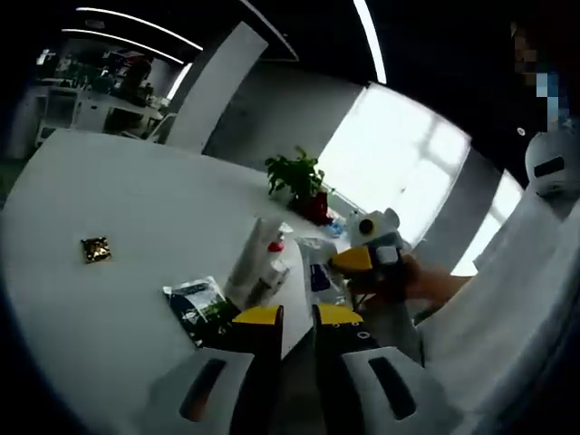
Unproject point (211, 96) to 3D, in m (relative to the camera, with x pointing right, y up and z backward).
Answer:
(-1.237, 1.809, -2.272)

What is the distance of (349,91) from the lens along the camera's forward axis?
235.0 cm

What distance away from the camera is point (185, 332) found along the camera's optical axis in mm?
222

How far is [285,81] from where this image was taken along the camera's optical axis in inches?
109.39

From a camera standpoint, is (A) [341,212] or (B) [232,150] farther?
(B) [232,150]

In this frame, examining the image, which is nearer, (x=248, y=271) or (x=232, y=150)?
(x=248, y=271)

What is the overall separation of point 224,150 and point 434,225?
3619 mm

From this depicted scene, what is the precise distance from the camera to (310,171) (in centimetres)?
111.3

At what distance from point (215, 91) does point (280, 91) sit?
1.14m

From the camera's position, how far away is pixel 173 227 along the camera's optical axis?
0.42m

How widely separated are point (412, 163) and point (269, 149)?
2.13 meters

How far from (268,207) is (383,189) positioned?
1815 millimetres

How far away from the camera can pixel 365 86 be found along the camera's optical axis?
2.23 metres

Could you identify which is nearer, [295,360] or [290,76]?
[295,360]

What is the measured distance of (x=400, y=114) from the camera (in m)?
2.05

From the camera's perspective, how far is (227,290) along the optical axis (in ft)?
1.14

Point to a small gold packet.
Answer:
(95, 248)

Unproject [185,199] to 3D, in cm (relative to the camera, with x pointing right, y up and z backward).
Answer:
(-36.1, 5.7, -56.3)
